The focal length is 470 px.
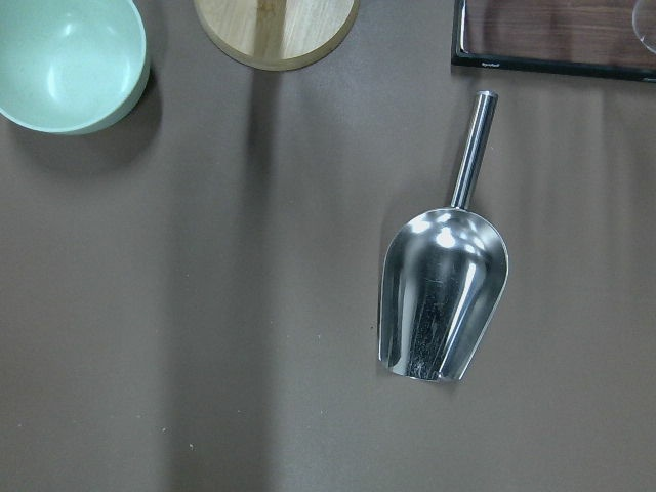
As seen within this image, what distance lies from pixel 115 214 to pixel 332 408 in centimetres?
25.3

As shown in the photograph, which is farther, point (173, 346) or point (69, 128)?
point (173, 346)

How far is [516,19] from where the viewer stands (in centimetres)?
41.8

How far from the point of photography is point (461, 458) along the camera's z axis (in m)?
0.40

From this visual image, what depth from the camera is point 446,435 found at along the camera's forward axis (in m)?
0.41

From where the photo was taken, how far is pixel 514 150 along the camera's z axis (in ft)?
1.38

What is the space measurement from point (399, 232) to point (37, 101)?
1.056 feet

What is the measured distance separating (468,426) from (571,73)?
325 millimetres

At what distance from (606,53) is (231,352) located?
0.42 m

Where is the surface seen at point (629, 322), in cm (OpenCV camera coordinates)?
(26.2, 6.8, 41.2)

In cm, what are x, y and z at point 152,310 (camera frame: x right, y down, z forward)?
(-15.3, 5.7, 40.9)

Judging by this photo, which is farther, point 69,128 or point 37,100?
point 37,100

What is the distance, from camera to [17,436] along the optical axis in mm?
401

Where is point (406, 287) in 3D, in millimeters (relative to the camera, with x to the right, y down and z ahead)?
(63, 35, 386)

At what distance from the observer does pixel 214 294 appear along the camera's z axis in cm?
41.0

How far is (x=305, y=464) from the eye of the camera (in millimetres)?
402

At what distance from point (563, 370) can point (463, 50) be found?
292 millimetres

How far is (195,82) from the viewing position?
422 mm

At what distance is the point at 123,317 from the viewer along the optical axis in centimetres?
40.8

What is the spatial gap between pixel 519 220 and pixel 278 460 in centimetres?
29.4
